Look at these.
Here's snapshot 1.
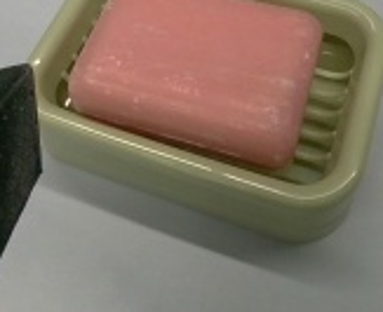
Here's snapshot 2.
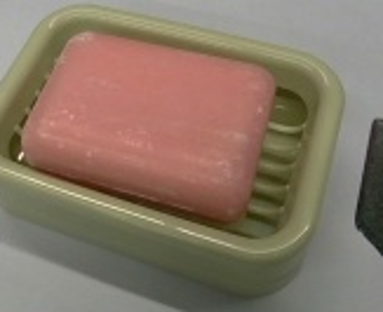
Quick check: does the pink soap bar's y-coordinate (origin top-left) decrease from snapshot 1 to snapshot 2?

No

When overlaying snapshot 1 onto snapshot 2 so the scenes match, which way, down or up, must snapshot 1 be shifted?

Down

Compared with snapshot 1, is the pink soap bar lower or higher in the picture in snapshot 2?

Lower

